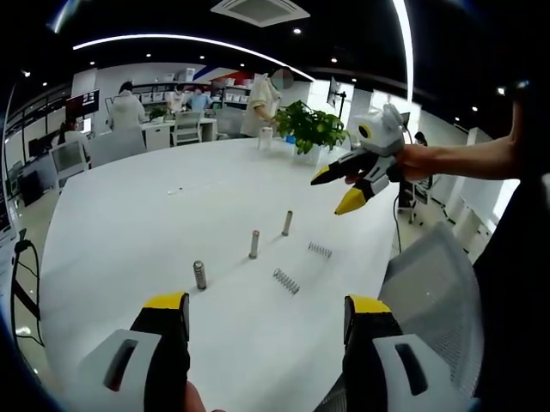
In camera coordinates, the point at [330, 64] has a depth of 395.9 cm.
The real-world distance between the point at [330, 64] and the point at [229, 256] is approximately 622.8 cm.
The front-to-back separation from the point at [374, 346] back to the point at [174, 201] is 40.6 cm.
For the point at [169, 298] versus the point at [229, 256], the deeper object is the point at [229, 256].
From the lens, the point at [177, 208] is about 43.1 cm away.
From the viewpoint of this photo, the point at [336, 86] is 178.1 cm away.
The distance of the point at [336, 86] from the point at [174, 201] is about 234.5 cm.
